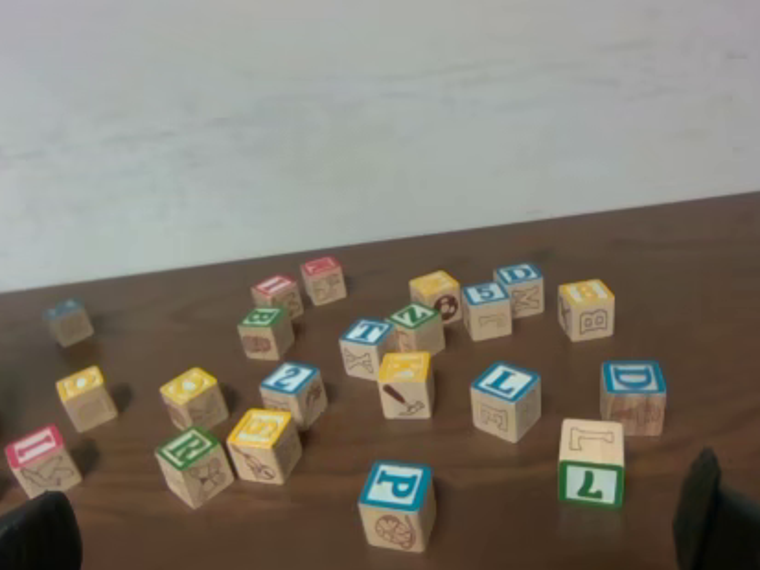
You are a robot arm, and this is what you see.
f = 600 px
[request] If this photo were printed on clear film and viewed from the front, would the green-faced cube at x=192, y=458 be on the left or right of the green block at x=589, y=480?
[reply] Left.
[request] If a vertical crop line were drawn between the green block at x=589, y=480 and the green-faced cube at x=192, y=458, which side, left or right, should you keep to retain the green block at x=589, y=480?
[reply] Right.
